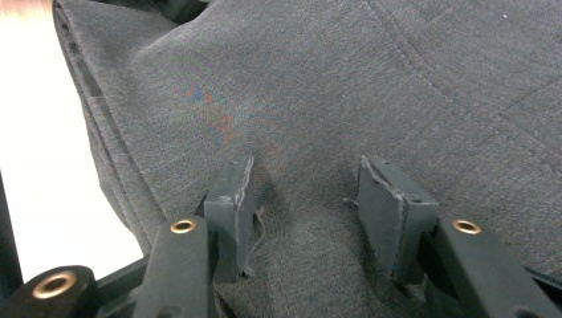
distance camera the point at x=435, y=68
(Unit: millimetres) 120 millimetres
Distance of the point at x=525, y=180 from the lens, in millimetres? 112 millimetres
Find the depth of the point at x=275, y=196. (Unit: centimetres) 11.6 centimetres
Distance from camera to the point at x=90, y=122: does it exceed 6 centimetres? yes
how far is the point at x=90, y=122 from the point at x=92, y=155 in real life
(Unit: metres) 0.018 metres
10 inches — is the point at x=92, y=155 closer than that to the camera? yes
